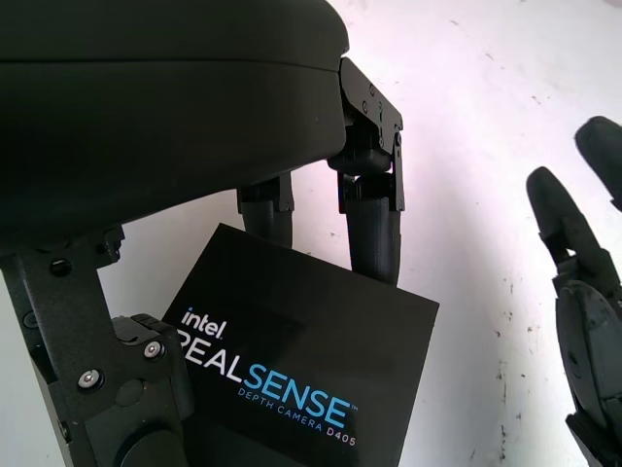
[INFO] depth at the spot at <435, 65>: 0.350 metres
[INFO] the spot at <412, 77> distance to camera: 0.339 metres
[INFO] the spot at <400, 69> distance to camera: 0.339 metres
[INFO] the spot at <394, 85> z distance from camera: 0.332 metres
